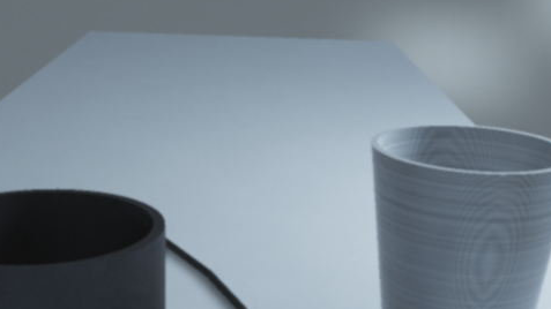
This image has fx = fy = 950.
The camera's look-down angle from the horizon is 14 deg.
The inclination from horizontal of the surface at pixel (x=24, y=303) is 90 deg.
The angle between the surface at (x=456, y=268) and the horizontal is 83 deg.
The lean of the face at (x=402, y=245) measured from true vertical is 7 deg.
